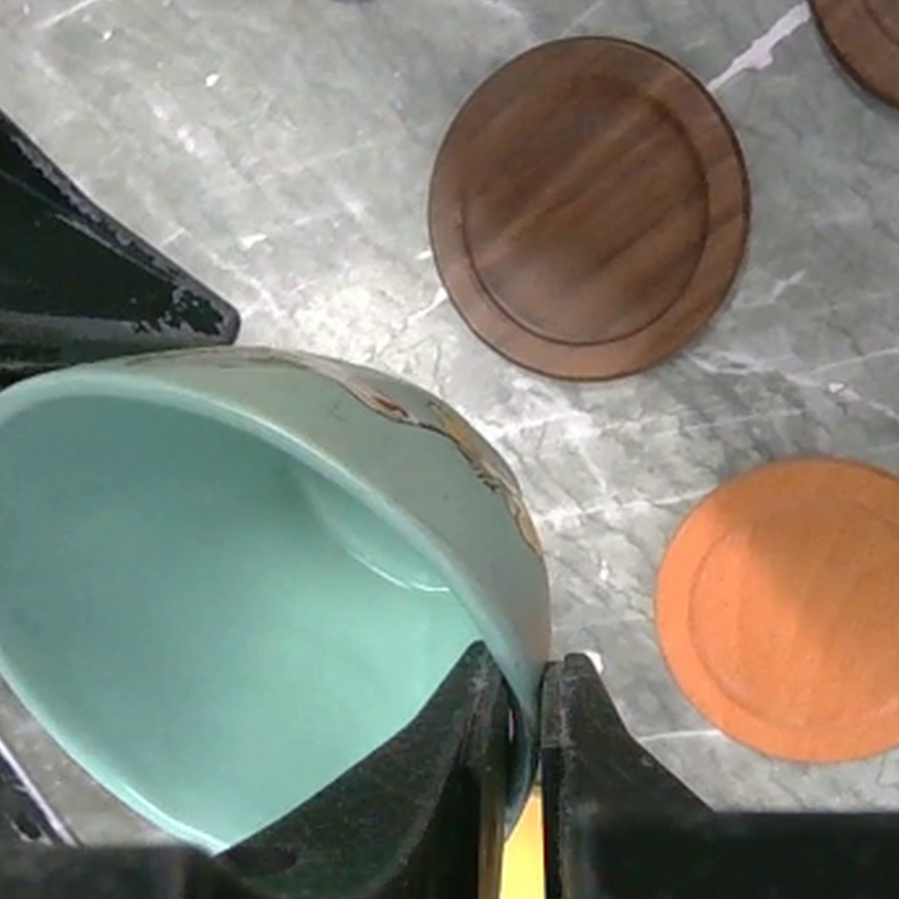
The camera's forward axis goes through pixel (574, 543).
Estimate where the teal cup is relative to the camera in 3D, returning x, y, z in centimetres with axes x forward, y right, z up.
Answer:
(18.6, -6.3, -0.3)
